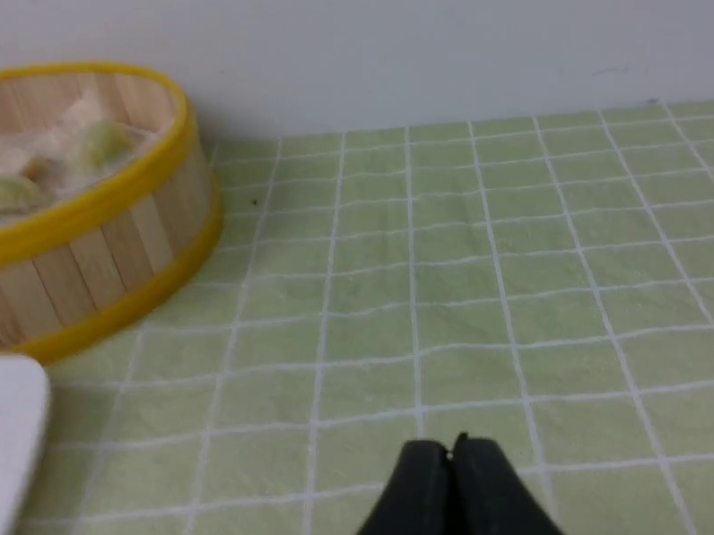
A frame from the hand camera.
Q1. Determine whether point [199, 50] is positioned at a distance of less than 100 cm from the camera. Write 1 for yes and 0 for no.
A1. 1

Q2. For this image, is point [402, 13] less than 120 cm away from the camera? Write 1 for yes and 0 for no.
A2. 1

Q3. Which is nearer to us in this shot, point [235, 11] or point [602, 308]?
A3. point [602, 308]

